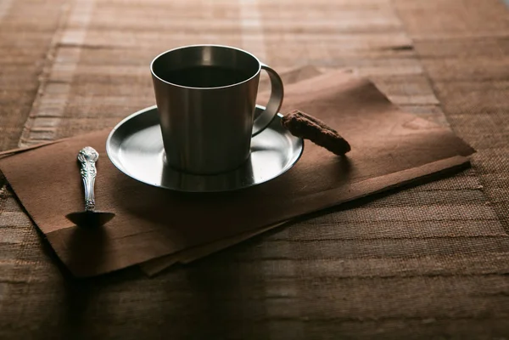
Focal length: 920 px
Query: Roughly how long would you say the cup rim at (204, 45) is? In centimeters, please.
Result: about 7.1 centimeters
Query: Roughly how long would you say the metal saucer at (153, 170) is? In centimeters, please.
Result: about 12.8 centimeters
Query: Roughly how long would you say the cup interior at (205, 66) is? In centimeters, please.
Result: about 7.2 centimeters
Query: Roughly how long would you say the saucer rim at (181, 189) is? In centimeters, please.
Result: about 12.4 centimeters
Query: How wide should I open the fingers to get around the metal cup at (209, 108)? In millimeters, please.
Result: about 77 millimeters
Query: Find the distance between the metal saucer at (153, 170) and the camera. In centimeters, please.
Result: about 60.0 centimeters
